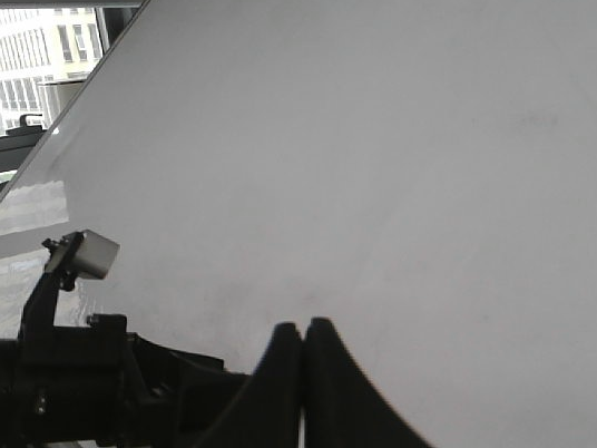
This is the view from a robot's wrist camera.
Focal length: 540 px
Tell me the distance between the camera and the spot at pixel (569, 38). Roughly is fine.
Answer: roughly 377 mm
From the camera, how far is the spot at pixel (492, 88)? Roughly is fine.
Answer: roughly 393 mm
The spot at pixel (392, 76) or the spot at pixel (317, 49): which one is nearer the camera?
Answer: the spot at pixel (392, 76)
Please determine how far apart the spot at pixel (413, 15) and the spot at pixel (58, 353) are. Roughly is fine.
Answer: roughly 403 mm
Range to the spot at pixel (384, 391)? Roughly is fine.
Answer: roughly 326 mm
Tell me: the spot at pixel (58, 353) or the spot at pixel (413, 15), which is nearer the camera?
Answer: the spot at pixel (58, 353)
